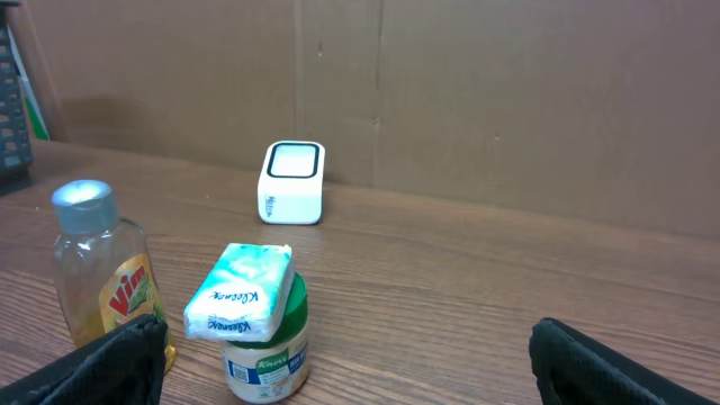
Input: Is less or more of the bottle at x=106, y=285 found on the photo's right half than on its left half?
Output: Less
Input: If this image had been mistakenly mirrored left-to-right, on which side of the bottle at x=106, y=285 would the jar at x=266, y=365 appear, left or right?
Output: Left
Input: I want a half-size crop that includes the Kleenex pack. Which half do I discard, right or left?
Output: Right
Input: Would the Kleenex pack appear on the right or left if this photo were shown unmirrored?
Output: Left
Input: Picture a shutter sliding down over the image from the top. Which gets covered first: the bottle at x=106, y=285 or the jar?
Output: The bottle
